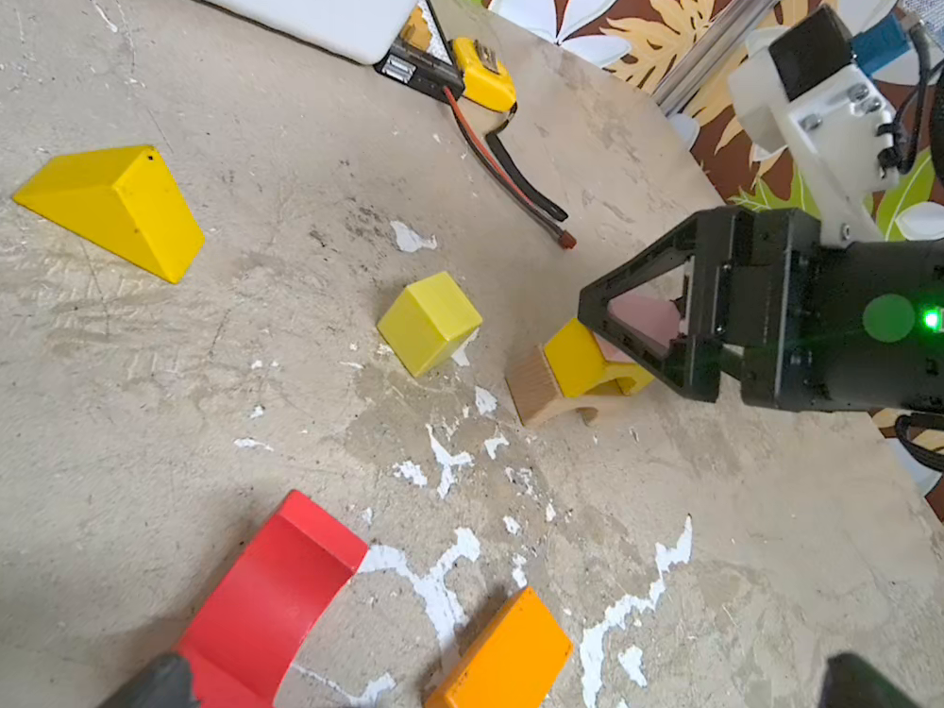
**Question:** Would carrying the red arch seen at (261,617) to the loose yellow cube seen at (429,323) move it farther from the camera or closer to the camera?
**Answer:** farther

**Question:** Quick one: in the image, is the loose yellow cube seen at (429,323) right of the yellow block seen at (575,361) or left of it?
**Answer:** left

**Question:** Are the gripper's fingertips right or left of the red arch seen at (261,617) from this viewpoint?
**Answer:** right

**Question:** Along the horizontal axis, is the yellow wedge seen at (115,211) left of the end effector? True or false?
**Answer:** true

